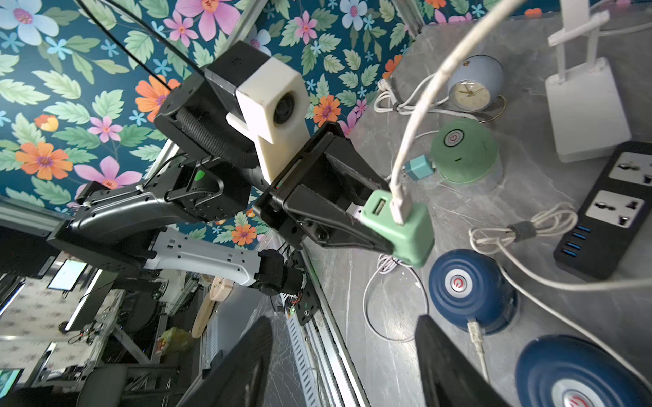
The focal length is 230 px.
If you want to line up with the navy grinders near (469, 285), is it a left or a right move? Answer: Right.
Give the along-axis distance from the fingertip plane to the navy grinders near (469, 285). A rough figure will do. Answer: 0.12 metres.
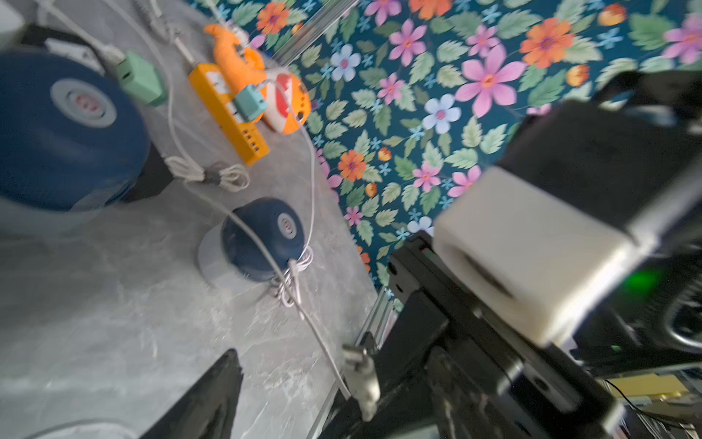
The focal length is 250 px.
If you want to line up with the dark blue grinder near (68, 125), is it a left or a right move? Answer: Left.
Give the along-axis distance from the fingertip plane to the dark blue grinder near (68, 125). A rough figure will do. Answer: 0.09 metres.
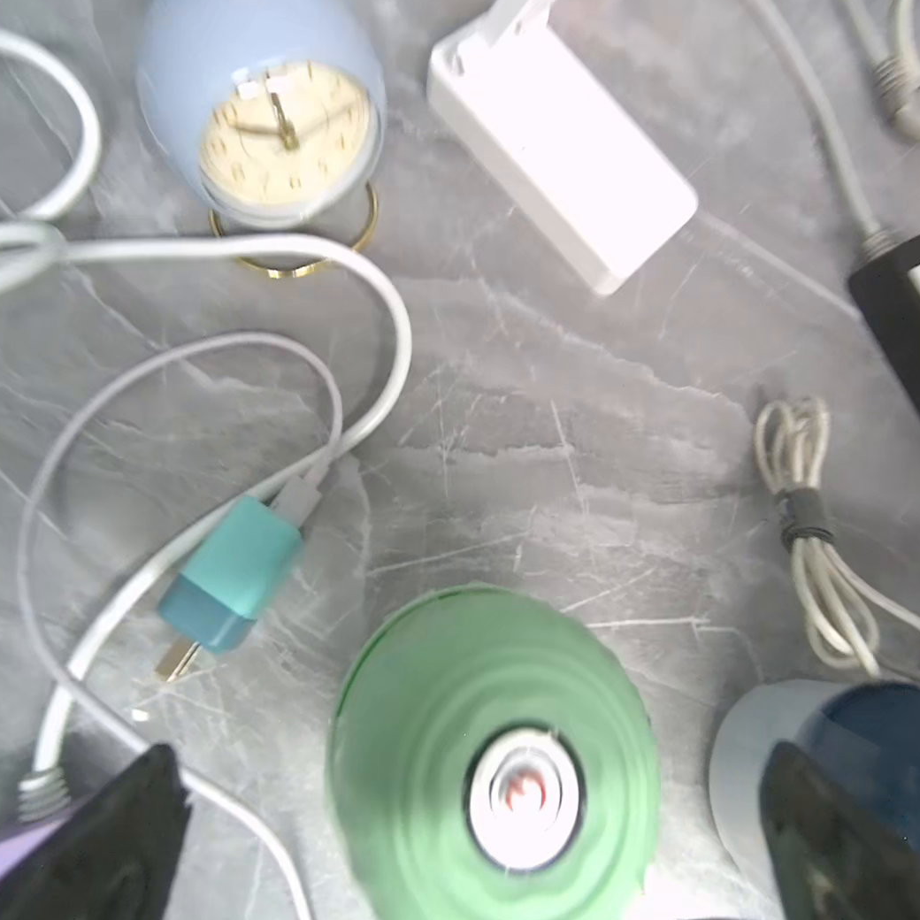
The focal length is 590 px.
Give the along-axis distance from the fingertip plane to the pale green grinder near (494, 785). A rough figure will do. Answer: 0.02 metres.
